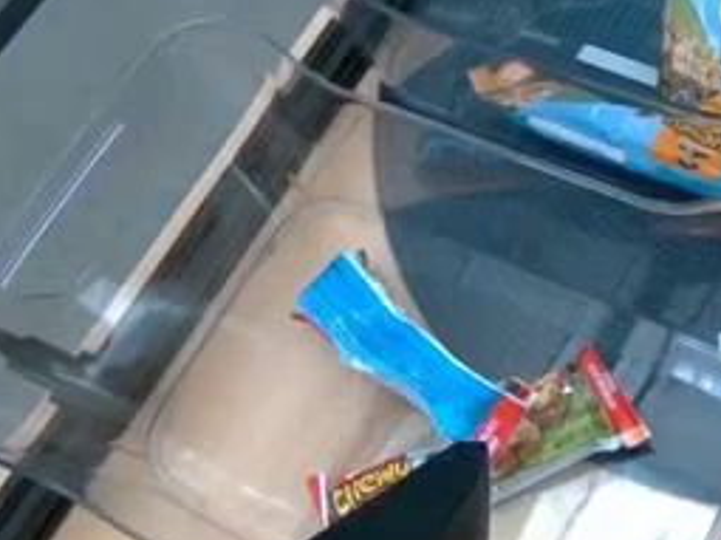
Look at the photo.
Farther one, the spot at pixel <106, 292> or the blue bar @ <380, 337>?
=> spot at pixel <106, 292>
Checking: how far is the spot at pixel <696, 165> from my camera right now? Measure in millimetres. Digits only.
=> 342
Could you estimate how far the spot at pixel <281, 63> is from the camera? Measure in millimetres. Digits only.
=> 444
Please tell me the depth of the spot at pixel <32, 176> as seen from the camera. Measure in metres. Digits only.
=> 1.73
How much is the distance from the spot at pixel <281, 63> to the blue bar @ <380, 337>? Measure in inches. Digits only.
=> 6
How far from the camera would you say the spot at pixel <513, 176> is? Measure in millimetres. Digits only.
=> 398
